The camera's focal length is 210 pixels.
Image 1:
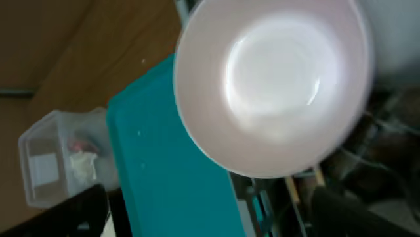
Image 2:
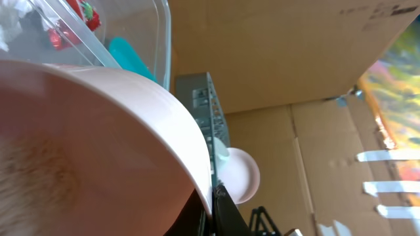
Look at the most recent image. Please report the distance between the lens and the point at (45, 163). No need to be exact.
Close to 12 centimeters.
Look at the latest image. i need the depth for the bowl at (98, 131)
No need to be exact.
Around 12 centimeters.
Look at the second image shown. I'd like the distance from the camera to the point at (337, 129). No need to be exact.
It's about 112 centimeters away.
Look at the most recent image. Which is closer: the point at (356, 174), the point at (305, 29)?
Pretty sure it's the point at (305, 29).
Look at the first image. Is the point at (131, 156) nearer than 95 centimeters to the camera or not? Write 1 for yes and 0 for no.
1
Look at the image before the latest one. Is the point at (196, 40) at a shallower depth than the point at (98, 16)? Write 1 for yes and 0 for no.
1
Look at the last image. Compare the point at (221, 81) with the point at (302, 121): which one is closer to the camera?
Looks like the point at (221, 81).
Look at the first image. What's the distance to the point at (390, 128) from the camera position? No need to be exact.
I'd estimate 18 centimeters.
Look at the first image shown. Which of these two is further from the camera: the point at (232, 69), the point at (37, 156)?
The point at (37, 156), by depth.
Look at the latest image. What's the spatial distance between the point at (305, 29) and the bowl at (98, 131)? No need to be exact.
~73 centimeters
